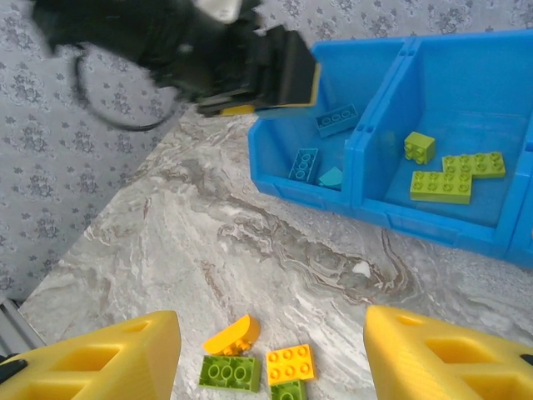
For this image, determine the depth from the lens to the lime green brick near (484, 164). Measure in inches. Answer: 15
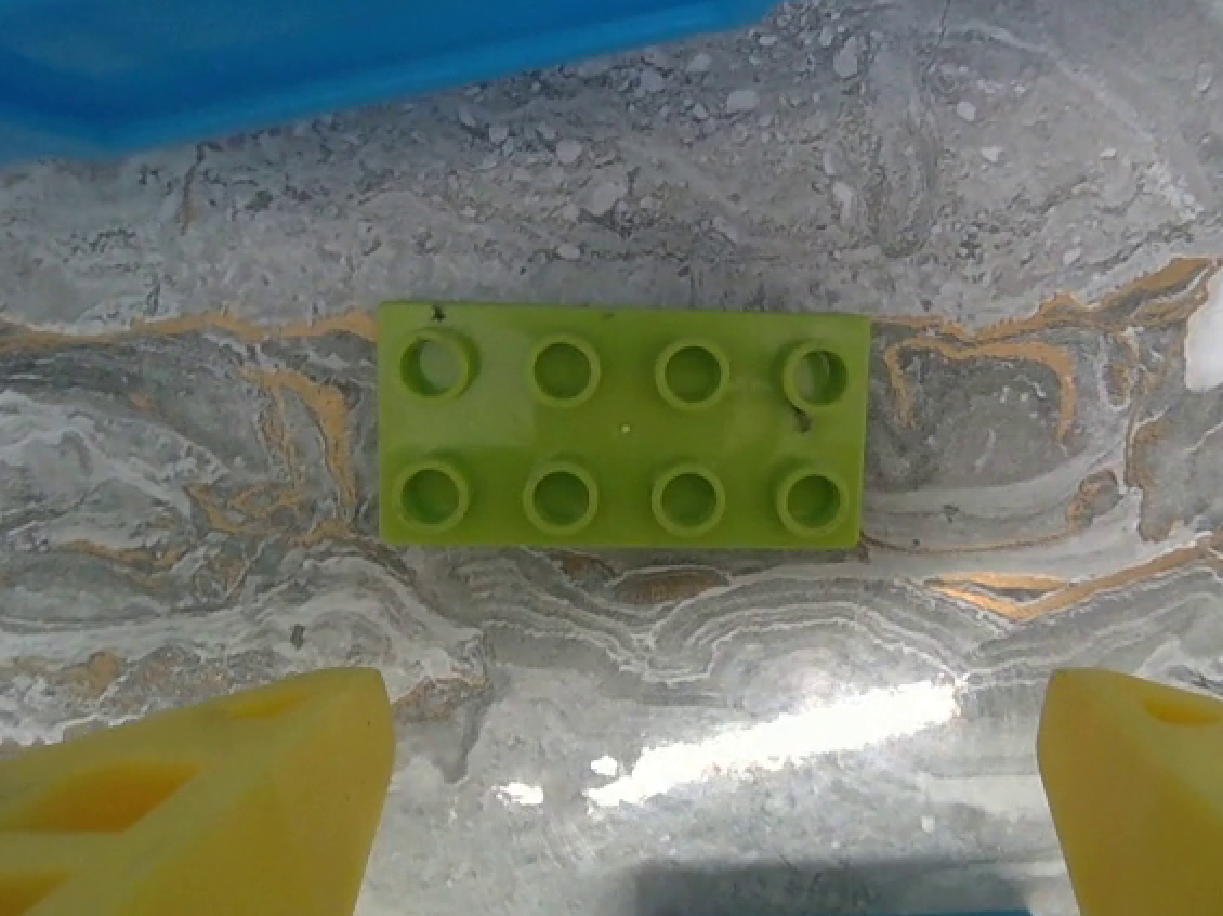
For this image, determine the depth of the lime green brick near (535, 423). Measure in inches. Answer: 4
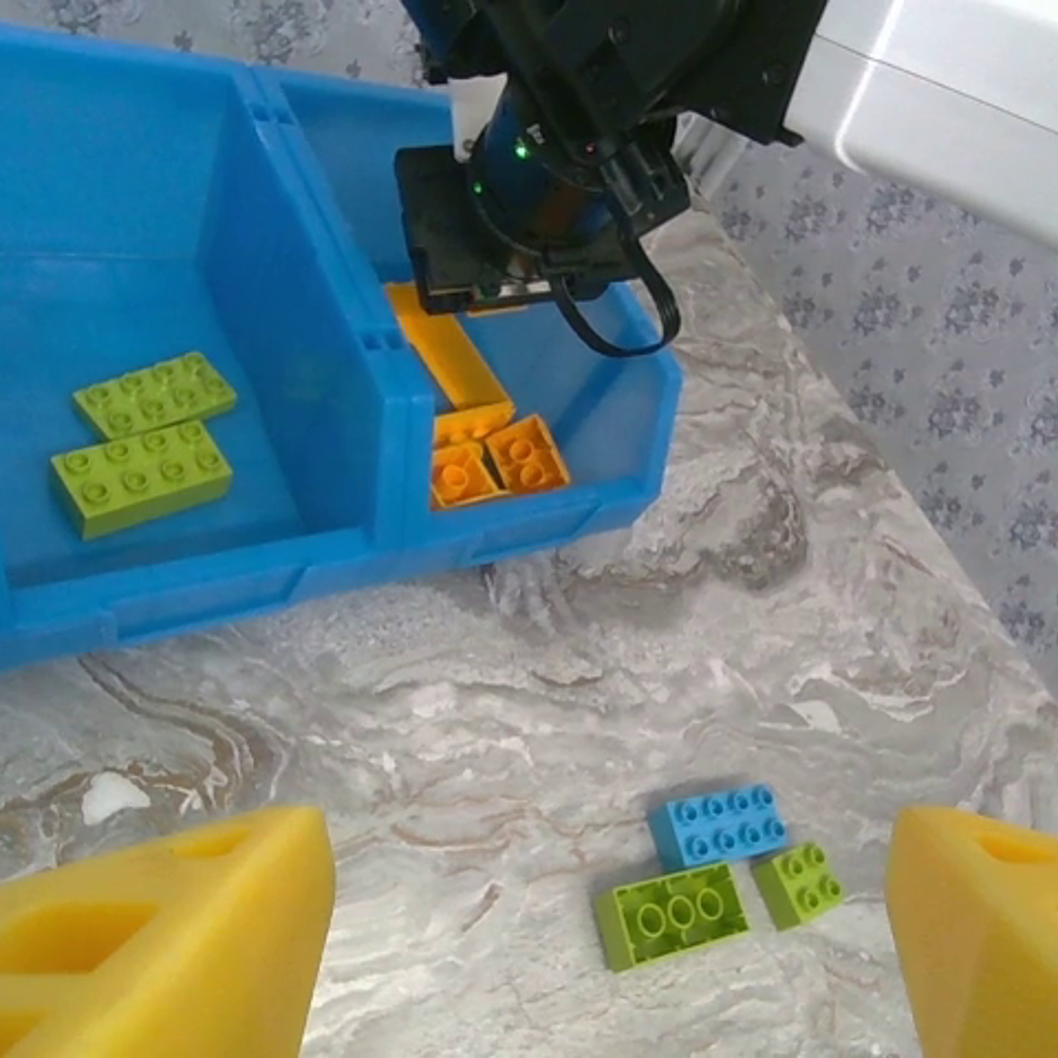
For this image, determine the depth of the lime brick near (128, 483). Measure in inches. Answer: 14
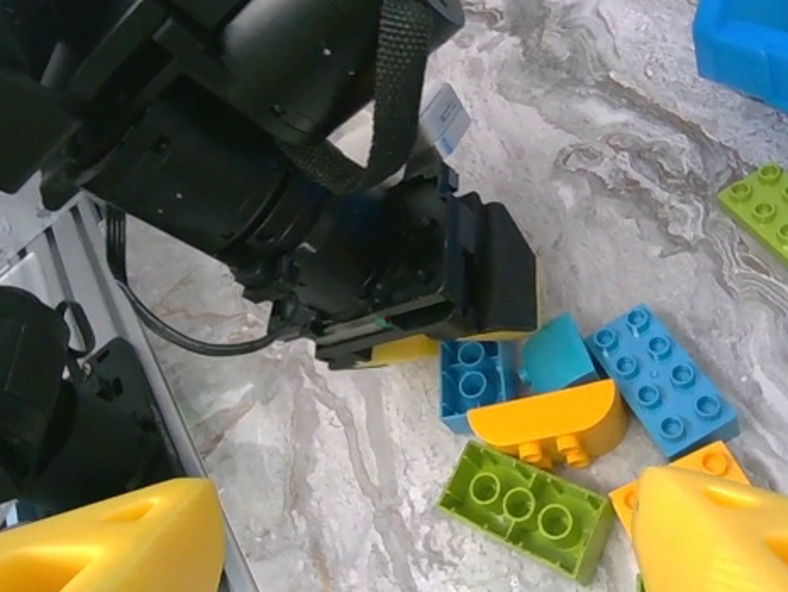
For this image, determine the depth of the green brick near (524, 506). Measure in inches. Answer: 11
